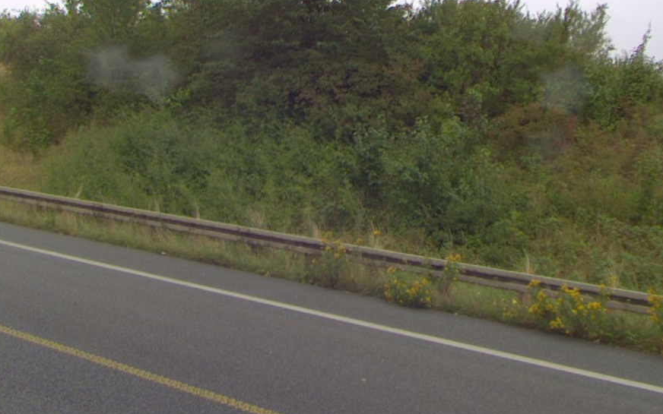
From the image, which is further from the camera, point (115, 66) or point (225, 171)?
point (115, 66)

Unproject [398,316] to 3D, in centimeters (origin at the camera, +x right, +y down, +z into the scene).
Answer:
(93, 151, 1088)

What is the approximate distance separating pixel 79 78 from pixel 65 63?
0.74m

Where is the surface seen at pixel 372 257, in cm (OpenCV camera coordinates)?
(71, 87, 1350)

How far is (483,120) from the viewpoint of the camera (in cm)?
2123

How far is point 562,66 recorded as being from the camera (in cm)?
2053

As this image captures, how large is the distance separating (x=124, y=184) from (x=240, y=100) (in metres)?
5.42

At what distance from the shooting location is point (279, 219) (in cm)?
1841

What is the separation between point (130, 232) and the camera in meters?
16.1

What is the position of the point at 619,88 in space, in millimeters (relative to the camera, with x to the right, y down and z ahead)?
(7777, -3103, 20986)

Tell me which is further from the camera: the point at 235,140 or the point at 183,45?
the point at 183,45

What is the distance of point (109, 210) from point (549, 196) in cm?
1021

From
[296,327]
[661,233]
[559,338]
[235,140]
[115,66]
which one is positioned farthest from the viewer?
[115,66]

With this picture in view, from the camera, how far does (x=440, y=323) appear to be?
1075 centimetres

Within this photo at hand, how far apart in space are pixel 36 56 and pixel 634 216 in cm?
2356

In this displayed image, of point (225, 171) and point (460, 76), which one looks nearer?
point (225, 171)

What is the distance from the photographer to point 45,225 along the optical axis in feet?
55.1

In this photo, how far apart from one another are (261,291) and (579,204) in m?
8.86

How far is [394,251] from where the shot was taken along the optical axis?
1643 centimetres

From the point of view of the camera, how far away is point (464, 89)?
22171 mm

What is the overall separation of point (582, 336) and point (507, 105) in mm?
12239

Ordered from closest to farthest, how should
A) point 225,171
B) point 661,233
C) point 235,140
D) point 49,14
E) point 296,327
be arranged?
point 296,327 → point 661,233 → point 225,171 → point 235,140 → point 49,14

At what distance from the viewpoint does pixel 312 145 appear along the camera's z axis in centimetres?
2052
